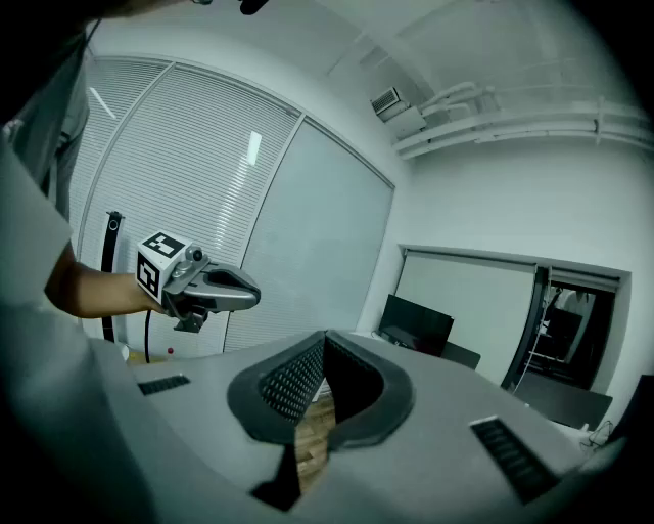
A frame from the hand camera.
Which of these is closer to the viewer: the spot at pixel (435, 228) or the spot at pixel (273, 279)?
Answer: The spot at pixel (273, 279).
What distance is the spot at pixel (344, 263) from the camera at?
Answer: Approx. 1.314 m.
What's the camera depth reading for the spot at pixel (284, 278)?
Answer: Approx. 1.061 m.
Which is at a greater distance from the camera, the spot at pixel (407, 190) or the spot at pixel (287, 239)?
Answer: The spot at pixel (407, 190).
